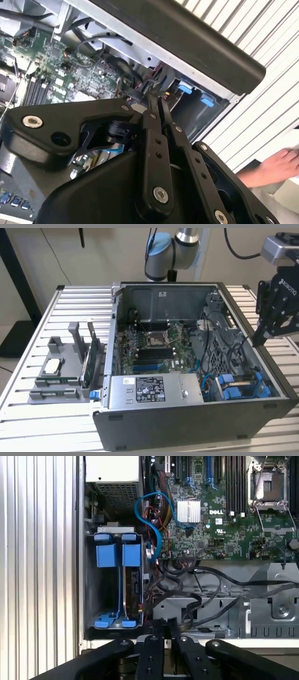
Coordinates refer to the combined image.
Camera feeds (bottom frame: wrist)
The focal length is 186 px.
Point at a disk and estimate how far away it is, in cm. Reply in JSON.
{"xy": [134, 584], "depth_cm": 22.6}
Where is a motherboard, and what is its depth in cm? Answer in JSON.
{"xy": [210, 526], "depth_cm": 35.6}
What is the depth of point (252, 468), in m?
0.354
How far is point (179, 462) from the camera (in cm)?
34.9
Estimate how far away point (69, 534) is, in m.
0.368
